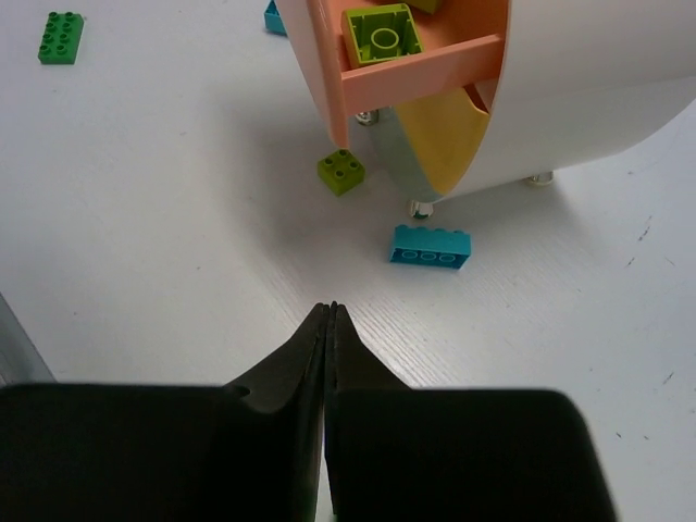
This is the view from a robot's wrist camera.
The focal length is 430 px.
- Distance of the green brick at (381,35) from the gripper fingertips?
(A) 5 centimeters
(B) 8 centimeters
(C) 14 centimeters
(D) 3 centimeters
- C
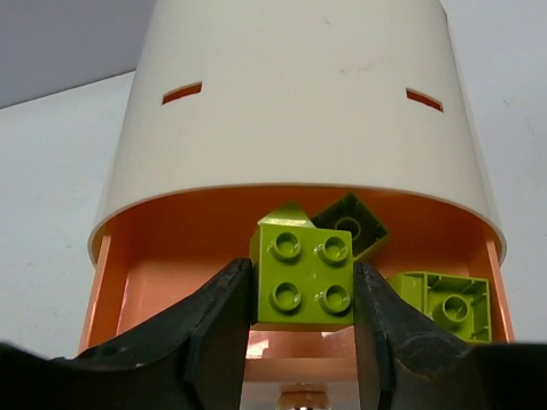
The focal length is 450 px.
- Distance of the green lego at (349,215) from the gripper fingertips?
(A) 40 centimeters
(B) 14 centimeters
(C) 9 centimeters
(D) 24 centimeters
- C
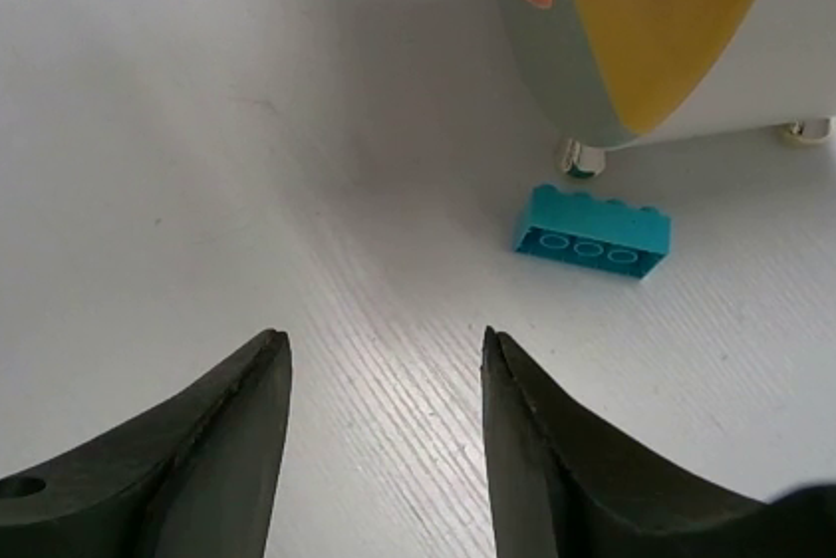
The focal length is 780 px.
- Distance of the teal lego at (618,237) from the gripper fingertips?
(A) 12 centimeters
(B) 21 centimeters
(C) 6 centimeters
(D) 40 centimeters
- B
